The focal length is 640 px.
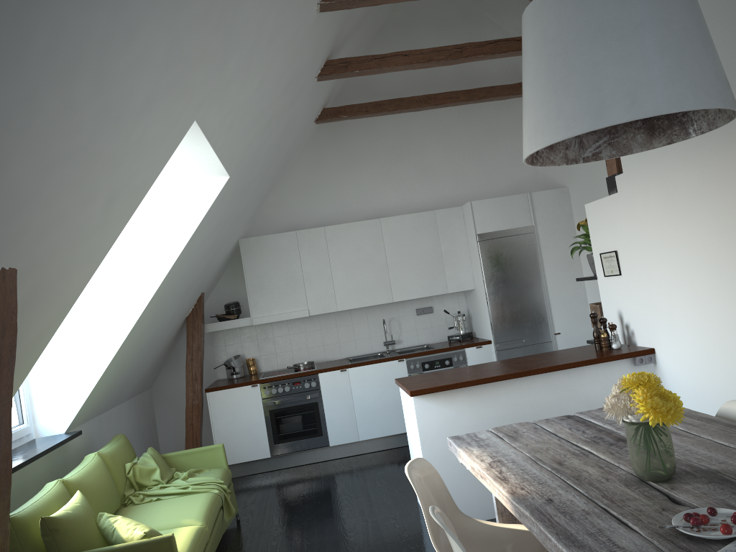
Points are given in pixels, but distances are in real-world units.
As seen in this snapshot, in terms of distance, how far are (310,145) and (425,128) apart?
4.42 feet

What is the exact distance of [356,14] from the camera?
555cm

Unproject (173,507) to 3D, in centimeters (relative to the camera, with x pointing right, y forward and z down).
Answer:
(-122, 399, 145)

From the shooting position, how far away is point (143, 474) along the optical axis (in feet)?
14.7

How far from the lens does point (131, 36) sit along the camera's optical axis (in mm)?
2151

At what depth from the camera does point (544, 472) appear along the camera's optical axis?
8.06ft

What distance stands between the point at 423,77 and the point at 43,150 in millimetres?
5901

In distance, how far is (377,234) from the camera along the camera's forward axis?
677cm

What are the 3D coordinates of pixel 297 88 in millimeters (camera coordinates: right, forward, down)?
(-558, 5078, -1498)

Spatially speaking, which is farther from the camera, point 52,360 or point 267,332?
point 267,332

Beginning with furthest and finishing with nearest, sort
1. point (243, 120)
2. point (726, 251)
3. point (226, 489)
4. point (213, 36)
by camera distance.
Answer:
point (226, 489) → point (243, 120) → point (726, 251) → point (213, 36)

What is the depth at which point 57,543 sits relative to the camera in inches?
117

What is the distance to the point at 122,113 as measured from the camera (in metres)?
2.42

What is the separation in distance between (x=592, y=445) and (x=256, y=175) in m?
3.82

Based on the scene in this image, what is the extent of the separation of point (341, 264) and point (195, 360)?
176 centimetres

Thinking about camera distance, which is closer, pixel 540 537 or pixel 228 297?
pixel 540 537

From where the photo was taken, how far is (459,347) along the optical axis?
6506 mm

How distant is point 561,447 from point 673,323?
1.69 meters

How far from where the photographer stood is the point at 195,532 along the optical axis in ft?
11.5

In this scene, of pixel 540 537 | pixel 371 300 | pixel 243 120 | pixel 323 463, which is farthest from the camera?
pixel 371 300

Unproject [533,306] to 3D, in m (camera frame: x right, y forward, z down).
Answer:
(1.71, 6.57, 0.31)

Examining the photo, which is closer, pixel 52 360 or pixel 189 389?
pixel 52 360

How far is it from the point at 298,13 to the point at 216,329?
144 inches
